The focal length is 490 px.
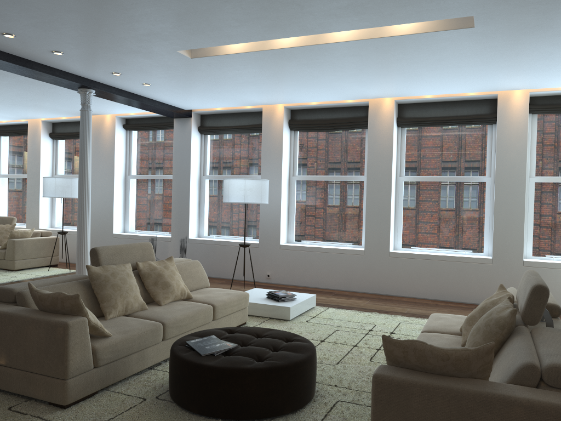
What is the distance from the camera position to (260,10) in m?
4.07

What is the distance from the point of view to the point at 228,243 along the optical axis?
28.2 feet

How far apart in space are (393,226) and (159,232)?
180 inches

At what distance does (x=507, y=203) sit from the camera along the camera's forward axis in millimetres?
6812

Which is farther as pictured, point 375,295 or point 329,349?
point 375,295

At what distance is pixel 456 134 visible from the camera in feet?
24.4

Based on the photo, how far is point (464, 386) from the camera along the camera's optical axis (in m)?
2.18

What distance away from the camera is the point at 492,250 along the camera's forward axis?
271 inches

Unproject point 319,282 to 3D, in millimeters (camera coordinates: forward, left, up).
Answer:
(7927, -639, -1175)

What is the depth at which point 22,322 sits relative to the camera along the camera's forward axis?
325 centimetres

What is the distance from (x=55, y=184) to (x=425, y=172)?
636 cm

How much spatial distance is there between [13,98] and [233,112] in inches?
145

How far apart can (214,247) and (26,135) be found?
5756 mm

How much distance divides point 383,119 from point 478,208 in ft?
6.39

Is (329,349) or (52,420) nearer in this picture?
(52,420)

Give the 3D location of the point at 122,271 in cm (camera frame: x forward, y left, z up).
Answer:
(429, 140, -54)

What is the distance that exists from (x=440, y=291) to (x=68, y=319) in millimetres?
5505

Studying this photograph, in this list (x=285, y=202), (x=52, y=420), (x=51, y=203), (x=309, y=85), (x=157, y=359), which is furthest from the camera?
(x=51, y=203)

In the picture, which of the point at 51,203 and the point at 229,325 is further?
the point at 51,203

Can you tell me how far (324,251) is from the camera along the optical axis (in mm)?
7892

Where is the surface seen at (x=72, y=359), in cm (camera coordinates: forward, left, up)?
(314, 135, -96)

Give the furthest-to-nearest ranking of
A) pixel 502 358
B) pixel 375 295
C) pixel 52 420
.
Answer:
pixel 375 295, pixel 52 420, pixel 502 358

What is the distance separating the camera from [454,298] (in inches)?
279
